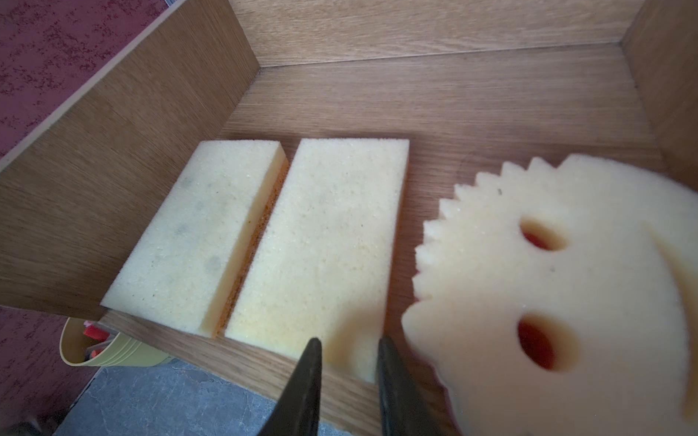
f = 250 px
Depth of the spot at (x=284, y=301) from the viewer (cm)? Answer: 11.4 cm
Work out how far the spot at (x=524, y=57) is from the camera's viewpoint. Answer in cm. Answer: 18.5 cm
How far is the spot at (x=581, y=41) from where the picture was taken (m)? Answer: 0.176 m
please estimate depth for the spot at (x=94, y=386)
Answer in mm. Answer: 483 mm
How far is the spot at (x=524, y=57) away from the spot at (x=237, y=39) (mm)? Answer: 246 mm
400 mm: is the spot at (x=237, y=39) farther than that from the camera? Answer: No
